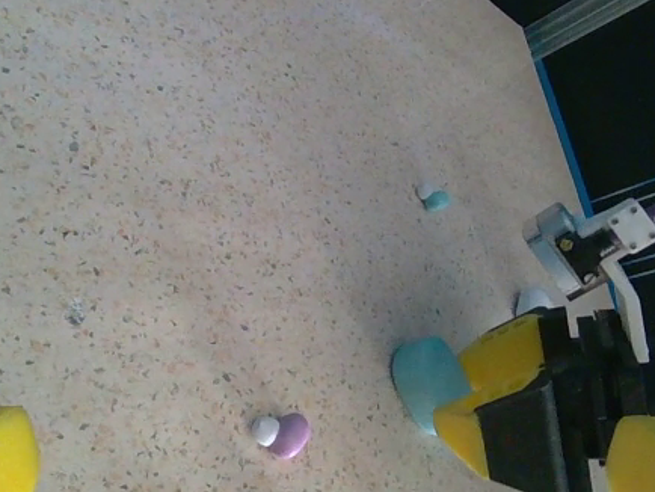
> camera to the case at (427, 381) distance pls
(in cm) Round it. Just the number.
34
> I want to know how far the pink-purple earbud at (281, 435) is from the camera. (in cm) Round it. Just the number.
26
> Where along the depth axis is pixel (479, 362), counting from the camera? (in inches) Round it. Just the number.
14
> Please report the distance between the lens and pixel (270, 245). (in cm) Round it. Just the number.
31
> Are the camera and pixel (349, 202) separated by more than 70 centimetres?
no
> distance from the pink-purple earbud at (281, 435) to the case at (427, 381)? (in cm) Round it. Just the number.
11
